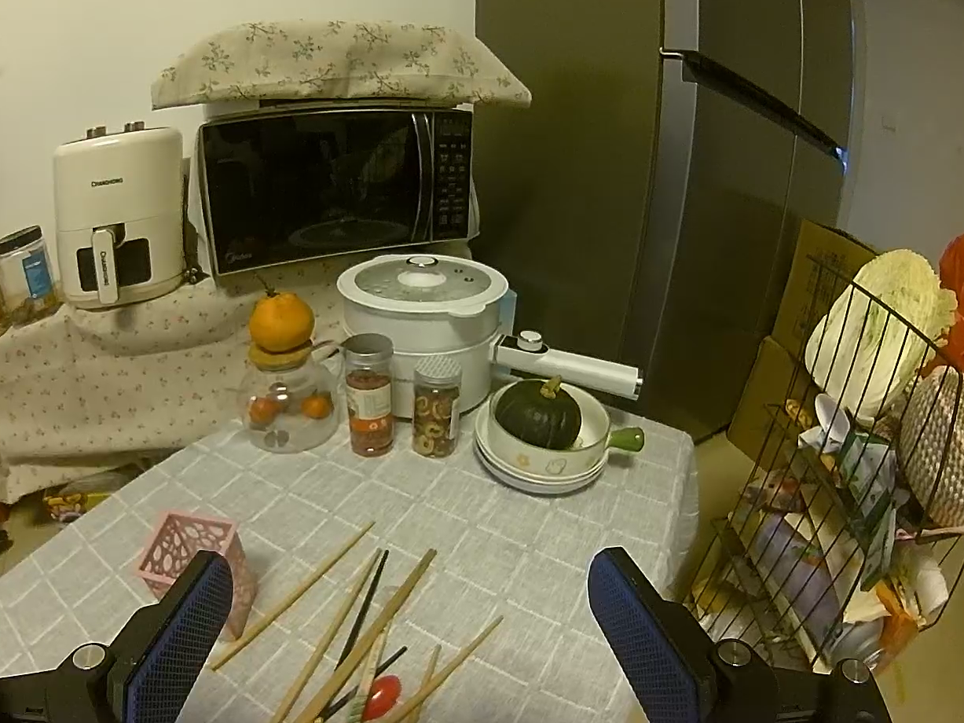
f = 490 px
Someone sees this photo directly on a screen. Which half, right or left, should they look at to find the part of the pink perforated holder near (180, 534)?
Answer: left
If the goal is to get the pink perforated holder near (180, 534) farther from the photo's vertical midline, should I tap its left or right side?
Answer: right
